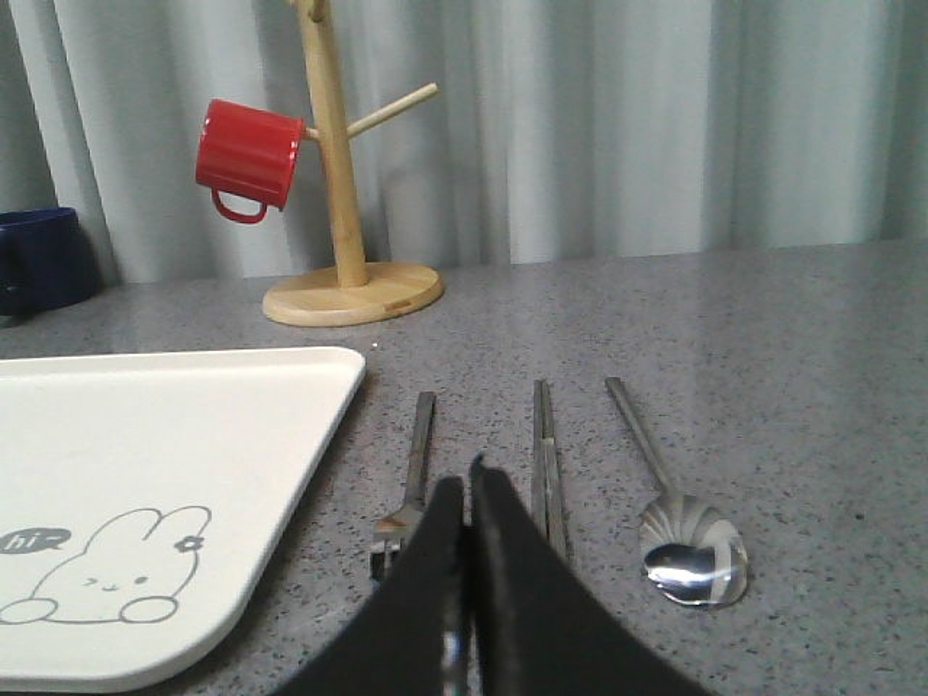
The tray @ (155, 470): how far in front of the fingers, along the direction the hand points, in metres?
0.206m

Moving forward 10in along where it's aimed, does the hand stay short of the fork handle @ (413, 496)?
No

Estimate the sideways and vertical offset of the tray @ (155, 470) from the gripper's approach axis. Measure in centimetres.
15.3cm to the left, 11.6cm down

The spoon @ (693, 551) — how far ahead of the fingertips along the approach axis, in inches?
4.4in

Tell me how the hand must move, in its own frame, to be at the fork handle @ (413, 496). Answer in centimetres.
2.4cm to the left, 10.7cm down, 16.9cm forward

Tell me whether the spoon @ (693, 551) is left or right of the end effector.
Right

